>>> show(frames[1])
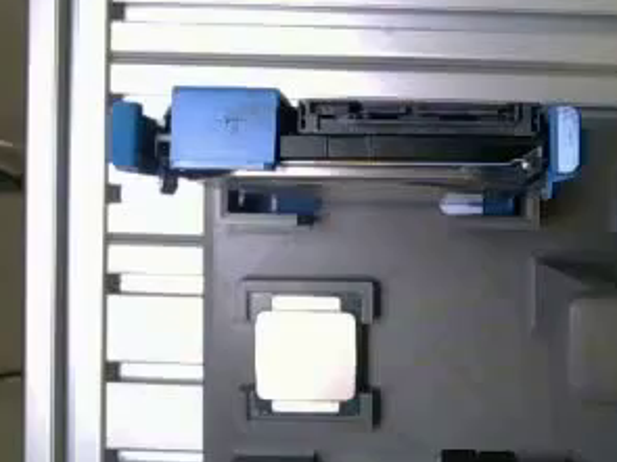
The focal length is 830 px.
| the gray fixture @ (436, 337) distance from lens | 35 cm |
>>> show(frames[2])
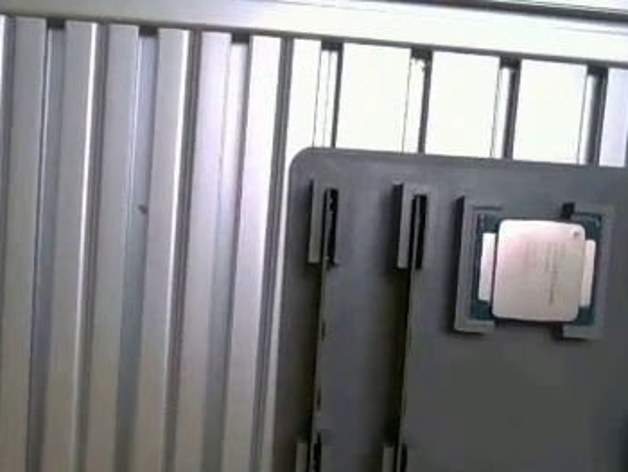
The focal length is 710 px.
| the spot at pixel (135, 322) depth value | 31 cm |
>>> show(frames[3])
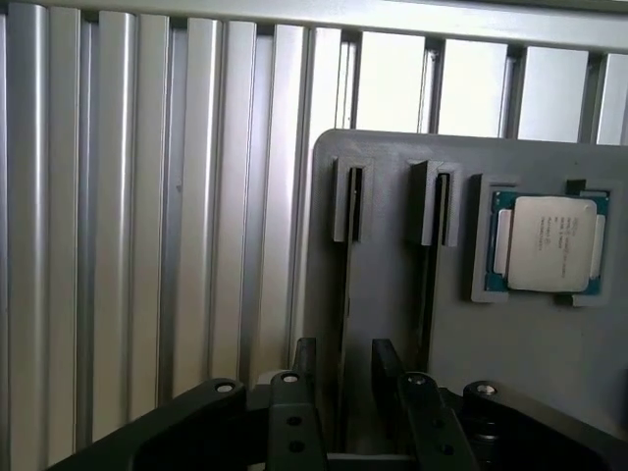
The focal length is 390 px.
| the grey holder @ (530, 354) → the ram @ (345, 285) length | 10 cm |
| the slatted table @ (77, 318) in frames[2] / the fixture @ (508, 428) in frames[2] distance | 20 cm |
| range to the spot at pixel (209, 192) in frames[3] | 18 cm |
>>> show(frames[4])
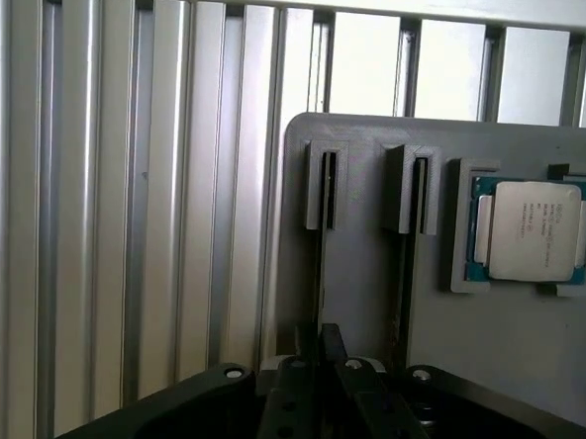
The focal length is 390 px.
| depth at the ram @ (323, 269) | 16 cm |
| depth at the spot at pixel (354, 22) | 18 cm |
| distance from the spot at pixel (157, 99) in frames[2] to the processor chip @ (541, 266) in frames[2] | 18 cm |
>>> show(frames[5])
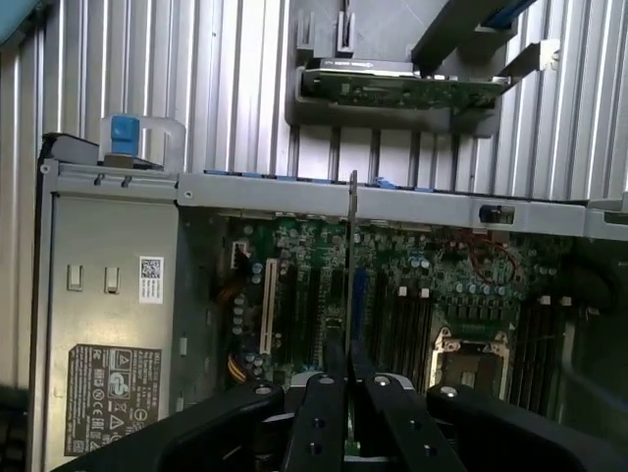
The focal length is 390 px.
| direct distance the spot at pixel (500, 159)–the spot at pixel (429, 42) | 14 cm |
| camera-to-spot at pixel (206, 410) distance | 9 cm |
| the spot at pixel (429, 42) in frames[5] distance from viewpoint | 32 cm |
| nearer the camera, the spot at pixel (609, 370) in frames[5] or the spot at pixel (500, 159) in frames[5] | the spot at pixel (609, 370) in frames[5] |
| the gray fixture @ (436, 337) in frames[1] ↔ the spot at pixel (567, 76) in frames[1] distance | 13 cm |
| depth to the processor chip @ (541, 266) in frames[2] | 30 cm |
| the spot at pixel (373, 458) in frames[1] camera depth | 36 cm |
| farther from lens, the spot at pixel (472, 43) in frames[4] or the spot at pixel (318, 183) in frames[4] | the spot at pixel (472, 43) in frames[4] |
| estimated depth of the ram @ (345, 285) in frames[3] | 17 cm |
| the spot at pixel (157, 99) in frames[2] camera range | 32 cm |
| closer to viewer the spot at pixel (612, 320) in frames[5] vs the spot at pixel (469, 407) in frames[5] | the spot at pixel (469, 407) in frames[5] |
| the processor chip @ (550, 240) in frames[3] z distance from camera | 17 cm |
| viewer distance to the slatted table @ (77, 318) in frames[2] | 31 cm |
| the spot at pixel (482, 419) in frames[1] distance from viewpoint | 35 cm |
